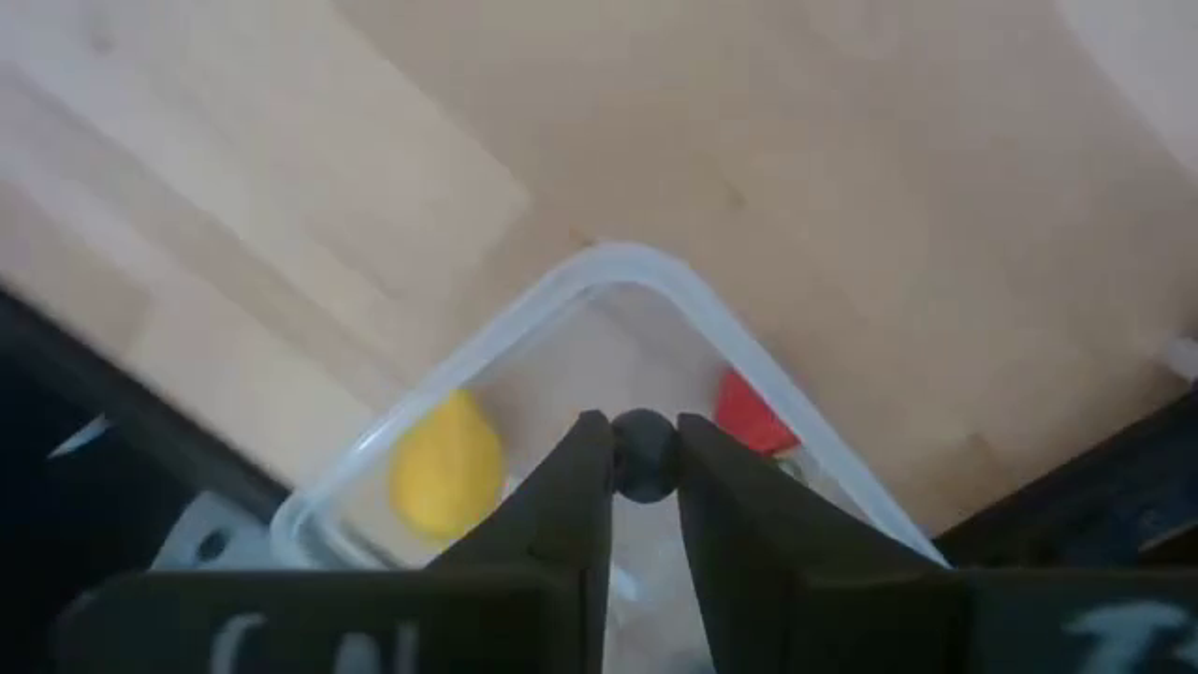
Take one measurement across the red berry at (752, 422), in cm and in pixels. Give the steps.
Real size ≈ 3.1 cm
Opposite edges: (719, 390), (782, 452)
Apparent size = sqrt((782 - 719)^2 + (452 - 390)^2) = 88 px
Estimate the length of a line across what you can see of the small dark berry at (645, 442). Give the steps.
Real size ≈ 1.5 cm
Opposite edges: (645, 409), (645, 502)
Apparent size = 502 - 409 = 93 px
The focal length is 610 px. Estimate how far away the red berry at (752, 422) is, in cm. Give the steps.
Depth = focal length * real size / apparent size = 610 * 3.1 / 88 = 21.5 cm
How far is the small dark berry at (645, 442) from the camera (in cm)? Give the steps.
Depth = focal length * real size / apparent size = 610 * 1.5 / 93 = 9.8 cm
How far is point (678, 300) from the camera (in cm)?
21.6
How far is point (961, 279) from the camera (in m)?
0.201
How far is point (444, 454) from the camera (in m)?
0.217
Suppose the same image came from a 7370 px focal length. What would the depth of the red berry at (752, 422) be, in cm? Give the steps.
Depth = focal length * real size / apparent size = 7370 * 3.1 / 88 = 259.6 cm
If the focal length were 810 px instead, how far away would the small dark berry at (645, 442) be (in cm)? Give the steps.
Depth = focal length * real size / apparent size = 810 * 1.5 / 93 = 13.1 cm
